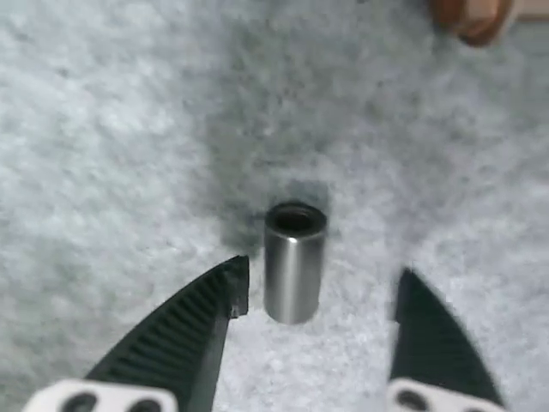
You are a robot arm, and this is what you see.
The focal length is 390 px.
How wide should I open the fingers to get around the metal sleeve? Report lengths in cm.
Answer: 1.7 centimetres
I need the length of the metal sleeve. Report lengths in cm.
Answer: 4.0 centimetres
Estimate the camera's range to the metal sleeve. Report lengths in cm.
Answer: 10.8 centimetres
